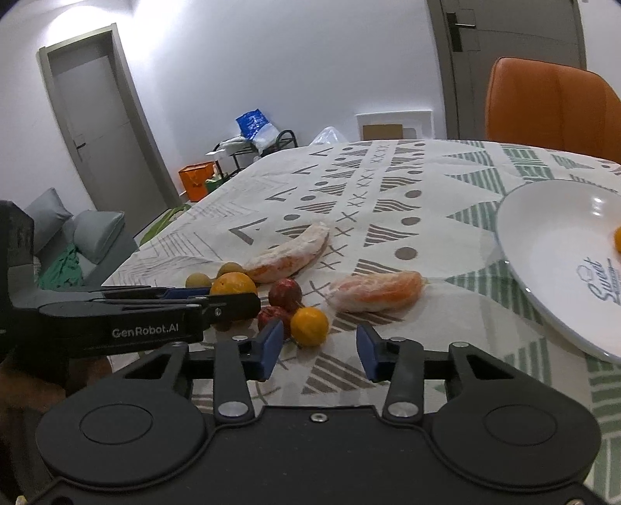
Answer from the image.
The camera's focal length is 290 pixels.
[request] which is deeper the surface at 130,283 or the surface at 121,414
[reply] surface at 130,283
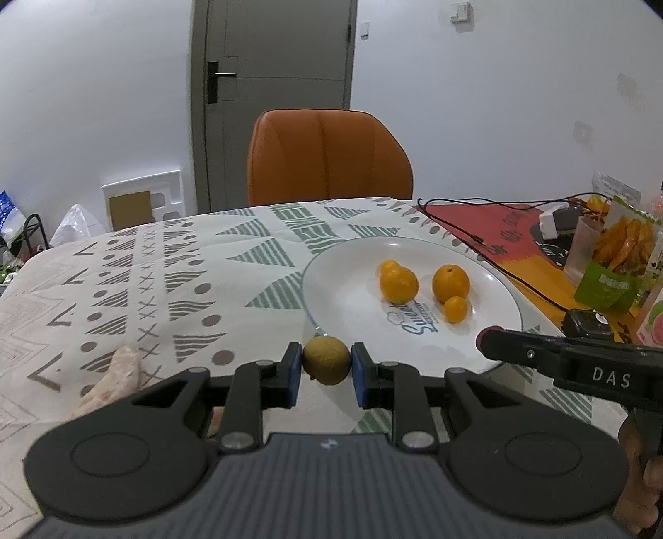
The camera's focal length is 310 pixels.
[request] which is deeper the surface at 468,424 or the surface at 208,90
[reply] surface at 208,90
